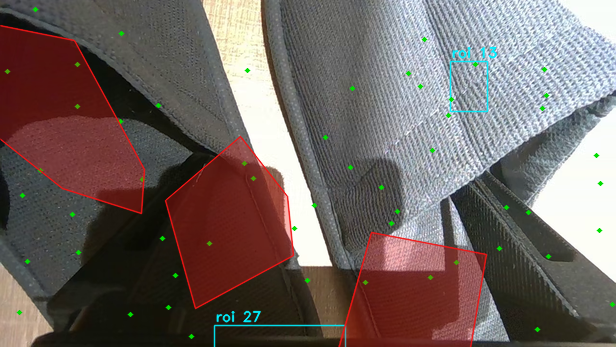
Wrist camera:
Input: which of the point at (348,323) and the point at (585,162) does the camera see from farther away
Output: The point at (585,162).
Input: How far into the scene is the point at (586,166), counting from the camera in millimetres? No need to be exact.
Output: 150 mm.
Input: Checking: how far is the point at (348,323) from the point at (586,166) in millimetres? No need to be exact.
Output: 140 mm.
